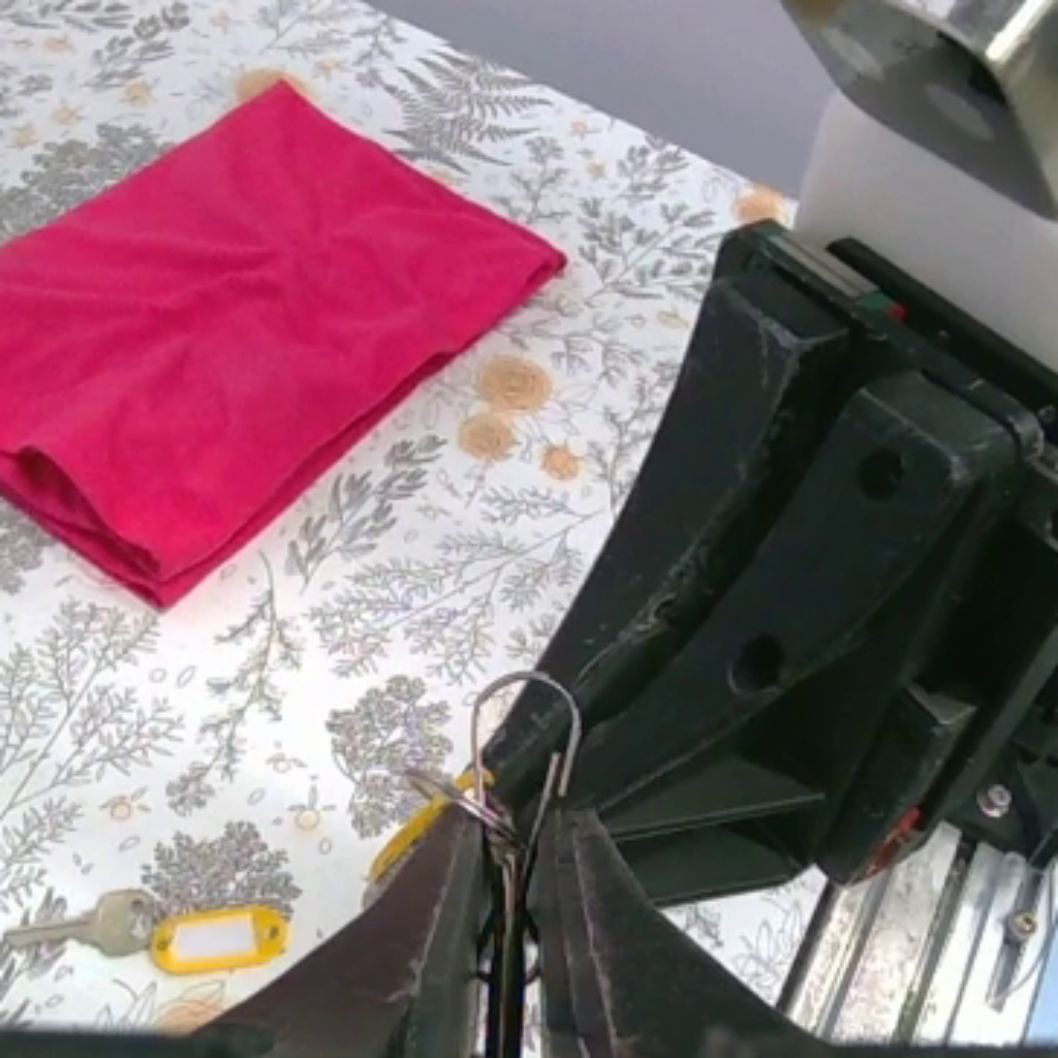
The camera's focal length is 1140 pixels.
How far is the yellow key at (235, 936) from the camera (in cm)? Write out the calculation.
True span ≈ 4.9 cm
Edge pixels: (151, 946), (287, 931)
Span in the image = √((287 - 151)² + (946 - 931)²) = 137 px
Distance from the camera = focal length × true span / span in the image = 1140 × 4.9 / 137 = 40.8 cm
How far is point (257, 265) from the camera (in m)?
0.56
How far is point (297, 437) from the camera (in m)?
0.52
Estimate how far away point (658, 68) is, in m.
0.72
